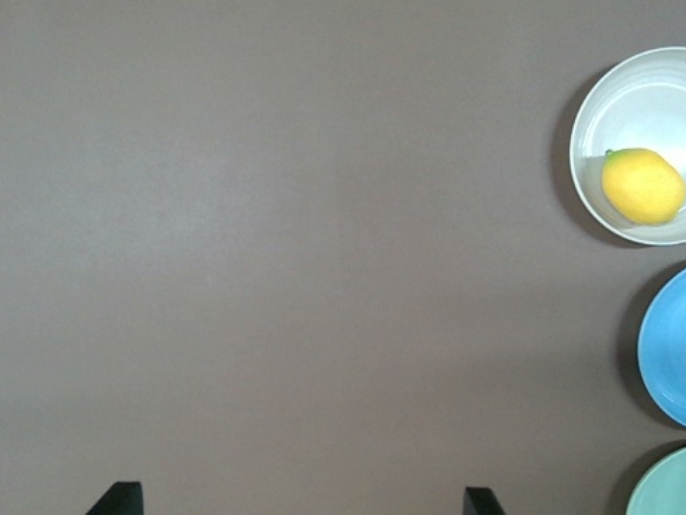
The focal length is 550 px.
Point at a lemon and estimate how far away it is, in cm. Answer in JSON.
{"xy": [640, 183], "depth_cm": 52.1}
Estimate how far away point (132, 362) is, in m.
0.624
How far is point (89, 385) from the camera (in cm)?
62.8
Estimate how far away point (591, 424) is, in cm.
61.4
